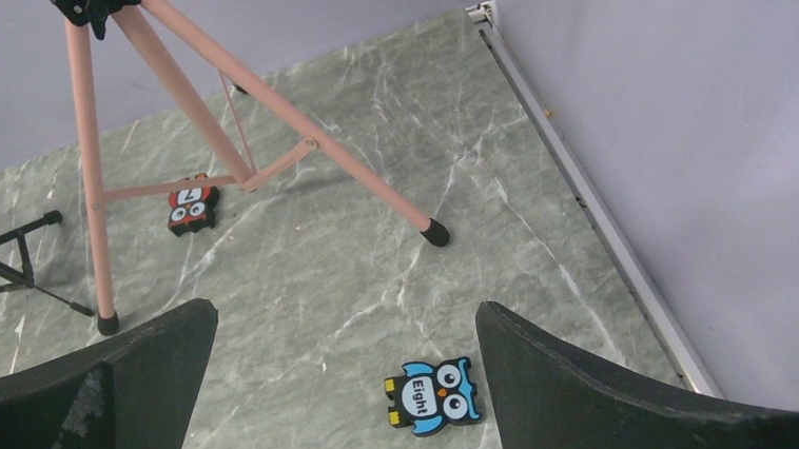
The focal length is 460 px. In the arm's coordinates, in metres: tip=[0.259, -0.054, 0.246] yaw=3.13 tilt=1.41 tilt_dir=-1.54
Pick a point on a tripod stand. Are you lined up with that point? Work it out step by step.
Tripod stand: pixel (155, 52)
Where the gripper would land if lowered straight down: (430, 426)
Offset right in the image ≈ -0.159 m
Offset up in the image ≈ 0.234 m
Image right, in the arm's axes = (cos(yaw), sin(yaw)) = (cos(3.13), sin(3.13)) = (-1.000, 0.012)
Image up, in the arm's axes = (-sin(yaw), cos(yaw)) = (-0.012, -1.000)
Move = offset right * image right + offset up * image up = -0.159 * (-1.000, 0.012) + 0.234 * (-0.012, -1.000) = (0.156, -0.236) m
Goal = tip + move = (0.259, -0.054) + (0.156, -0.236) = (0.415, -0.290) m
Distance to move = sqrt(0.156^2 + (-0.236)^2) = 0.283 m
Lined up (within 0.02 m)? 0.283 >= 0.02, so no
